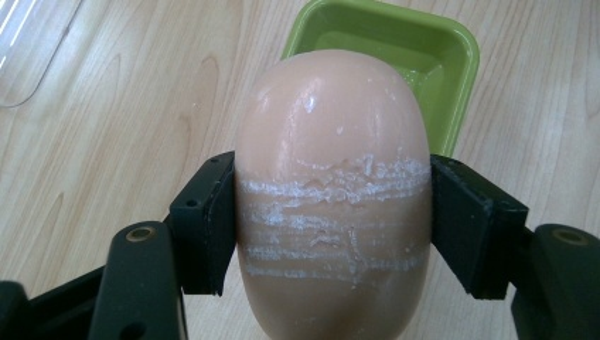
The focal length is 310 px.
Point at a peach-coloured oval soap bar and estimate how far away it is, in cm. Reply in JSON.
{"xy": [334, 176], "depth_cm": 7.1}
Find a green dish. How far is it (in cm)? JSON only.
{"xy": [418, 40], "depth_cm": 16.0}
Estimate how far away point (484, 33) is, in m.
0.179
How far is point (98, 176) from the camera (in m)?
0.198
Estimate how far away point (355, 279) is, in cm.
7.2
